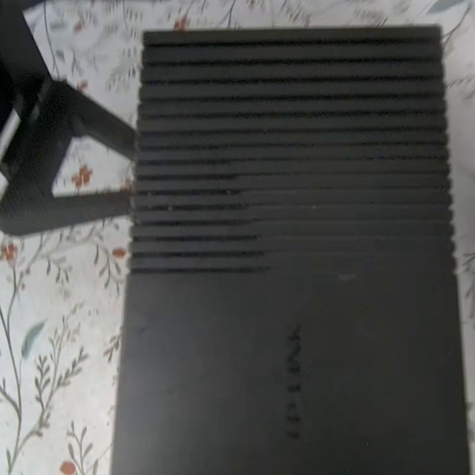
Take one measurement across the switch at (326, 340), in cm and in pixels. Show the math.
Real size ≈ 5.8 cm
Edge pixels: (122, 340), (461, 340)
Apparent size = 461 - 122 = 339 px
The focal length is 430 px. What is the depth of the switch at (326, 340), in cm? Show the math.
Depth = focal length · real size / apparent size = 430 · 5.8 / 339 = 7.4 cm
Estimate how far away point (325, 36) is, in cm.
8.3
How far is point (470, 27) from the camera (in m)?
0.328
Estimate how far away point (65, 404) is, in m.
0.274
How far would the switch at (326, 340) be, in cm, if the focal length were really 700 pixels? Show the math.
Depth = focal length · real size / apparent size = 700 · 5.8 / 339 = 12.0 cm
